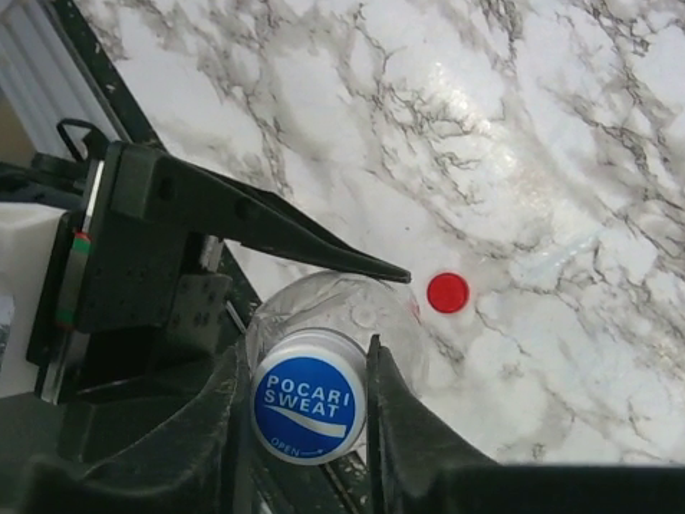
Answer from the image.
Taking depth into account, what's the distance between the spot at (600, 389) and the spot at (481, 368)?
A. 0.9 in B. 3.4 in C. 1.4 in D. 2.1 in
B
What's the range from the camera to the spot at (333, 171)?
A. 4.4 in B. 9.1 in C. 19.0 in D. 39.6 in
C
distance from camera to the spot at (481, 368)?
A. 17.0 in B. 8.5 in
A
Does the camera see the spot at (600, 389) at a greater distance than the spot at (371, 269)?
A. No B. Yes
B
